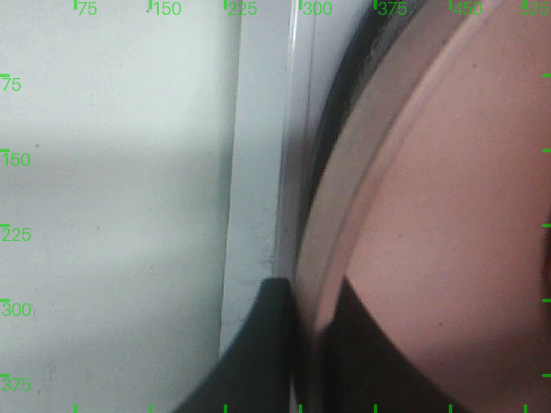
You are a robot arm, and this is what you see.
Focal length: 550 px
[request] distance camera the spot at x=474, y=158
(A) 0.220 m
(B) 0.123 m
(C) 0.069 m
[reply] B
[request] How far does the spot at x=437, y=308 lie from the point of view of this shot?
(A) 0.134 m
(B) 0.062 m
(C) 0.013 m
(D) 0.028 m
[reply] A
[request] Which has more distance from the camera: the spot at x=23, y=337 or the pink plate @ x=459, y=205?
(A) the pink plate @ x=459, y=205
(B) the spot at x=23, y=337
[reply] B
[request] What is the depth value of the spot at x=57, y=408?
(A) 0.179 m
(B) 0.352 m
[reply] A
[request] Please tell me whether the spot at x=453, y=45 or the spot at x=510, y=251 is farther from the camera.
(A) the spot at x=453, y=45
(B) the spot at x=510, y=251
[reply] B
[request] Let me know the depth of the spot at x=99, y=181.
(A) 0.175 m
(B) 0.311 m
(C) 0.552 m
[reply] A
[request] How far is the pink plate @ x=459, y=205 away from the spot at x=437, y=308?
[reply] 0.026 m
